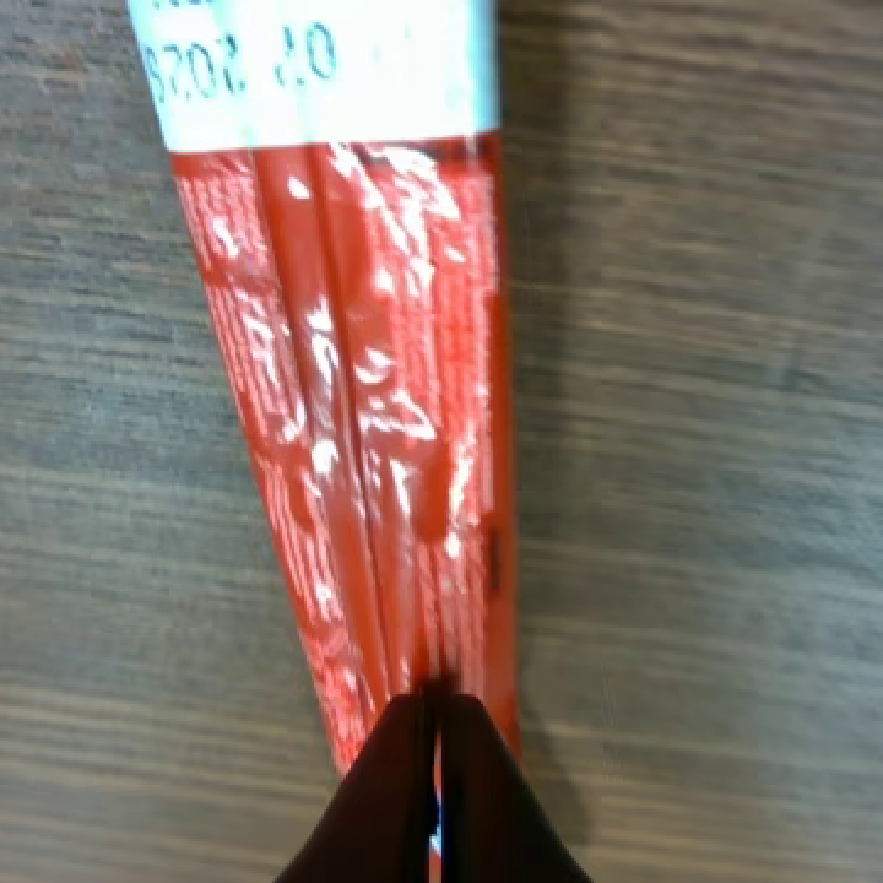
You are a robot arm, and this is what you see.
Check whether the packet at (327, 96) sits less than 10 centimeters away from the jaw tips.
yes
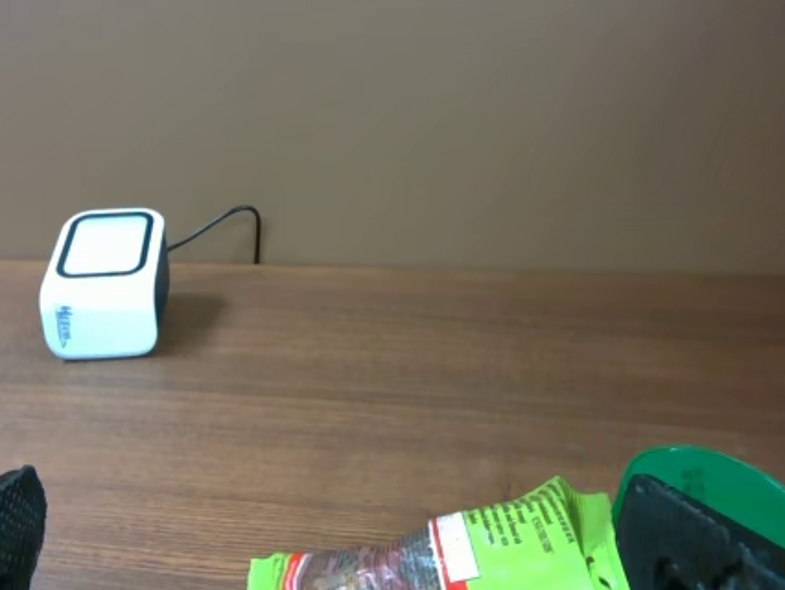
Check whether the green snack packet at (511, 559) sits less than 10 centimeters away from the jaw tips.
no
